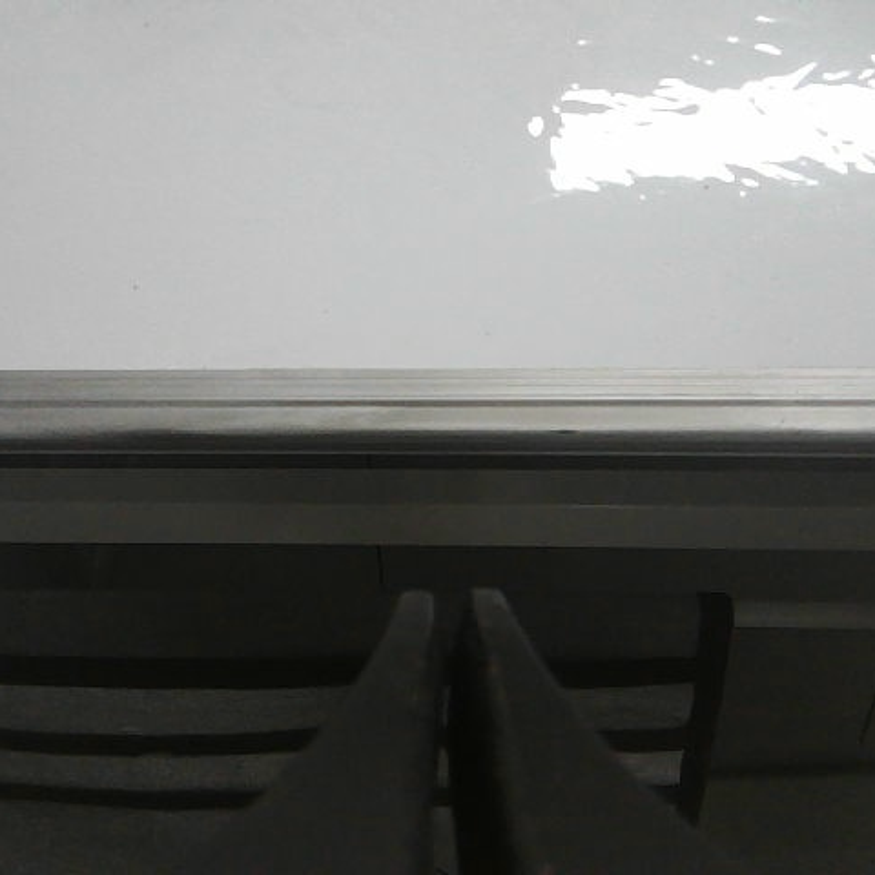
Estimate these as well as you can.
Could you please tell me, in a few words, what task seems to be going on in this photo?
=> No clear task visible
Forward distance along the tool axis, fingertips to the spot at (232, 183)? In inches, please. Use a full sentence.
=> In the gripper's forward direction, the gap from the tips to the spot at (232, 183) measures 6.5 inches.
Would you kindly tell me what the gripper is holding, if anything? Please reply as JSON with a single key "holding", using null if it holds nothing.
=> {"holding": null}
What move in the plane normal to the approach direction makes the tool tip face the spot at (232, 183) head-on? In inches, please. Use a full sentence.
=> Aiming the tool tip at the spot at (232, 183) without moving forward requires 2.3 inches left and 1.6 inches up.
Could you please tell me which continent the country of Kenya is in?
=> Africa
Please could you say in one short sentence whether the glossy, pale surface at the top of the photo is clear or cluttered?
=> The visible part of the surface is clear, with no objects on it.
